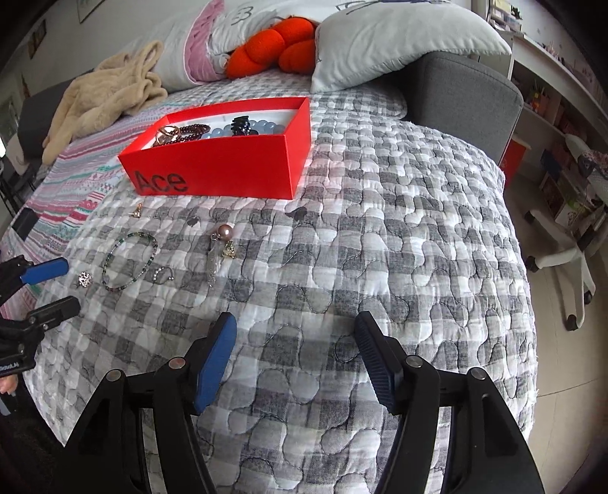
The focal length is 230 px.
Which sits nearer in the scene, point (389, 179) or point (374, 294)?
point (374, 294)

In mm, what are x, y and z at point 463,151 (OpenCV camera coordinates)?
(218, -139, 225)

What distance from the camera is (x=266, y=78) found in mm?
536

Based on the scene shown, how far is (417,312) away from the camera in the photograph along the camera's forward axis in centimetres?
12.2

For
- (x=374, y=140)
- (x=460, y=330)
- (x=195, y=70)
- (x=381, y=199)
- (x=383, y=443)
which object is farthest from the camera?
(x=195, y=70)

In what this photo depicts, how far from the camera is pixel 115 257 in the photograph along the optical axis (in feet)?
0.53

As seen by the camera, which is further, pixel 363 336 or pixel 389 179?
pixel 389 179

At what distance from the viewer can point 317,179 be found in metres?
0.20

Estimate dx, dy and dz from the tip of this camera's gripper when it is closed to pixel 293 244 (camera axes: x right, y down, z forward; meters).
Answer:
(-0.004, -0.045, 0.027)

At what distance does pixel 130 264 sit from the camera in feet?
0.52

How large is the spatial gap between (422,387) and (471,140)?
413 millimetres

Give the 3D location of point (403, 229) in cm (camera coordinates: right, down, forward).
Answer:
(7.8, -2.0, 15.8)

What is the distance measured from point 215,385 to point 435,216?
0.618ft

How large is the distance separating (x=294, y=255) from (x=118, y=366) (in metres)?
0.14

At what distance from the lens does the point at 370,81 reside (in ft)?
1.41

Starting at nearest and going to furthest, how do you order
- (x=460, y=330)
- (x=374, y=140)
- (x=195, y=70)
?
(x=460, y=330), (x=374, y=140), (x=195, y=70)

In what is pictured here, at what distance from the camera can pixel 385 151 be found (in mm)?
222

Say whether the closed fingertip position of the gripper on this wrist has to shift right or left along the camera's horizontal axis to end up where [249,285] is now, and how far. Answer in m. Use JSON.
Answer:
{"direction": "left", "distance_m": 0.031}

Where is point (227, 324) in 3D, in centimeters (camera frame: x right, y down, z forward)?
(-3.3, 3.2, 10.4)

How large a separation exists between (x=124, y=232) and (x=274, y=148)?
0.534 ft

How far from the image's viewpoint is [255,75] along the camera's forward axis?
593 millimetres

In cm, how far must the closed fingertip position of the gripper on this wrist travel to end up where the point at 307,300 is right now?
1.3

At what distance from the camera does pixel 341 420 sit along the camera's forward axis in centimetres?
9.1

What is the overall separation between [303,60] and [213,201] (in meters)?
0.55

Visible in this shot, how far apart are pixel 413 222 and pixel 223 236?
0.14m

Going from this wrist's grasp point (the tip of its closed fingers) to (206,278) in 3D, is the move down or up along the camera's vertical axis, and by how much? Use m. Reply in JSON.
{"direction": "up", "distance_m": 0.022}

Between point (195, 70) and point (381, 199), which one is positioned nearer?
point (381, 199)
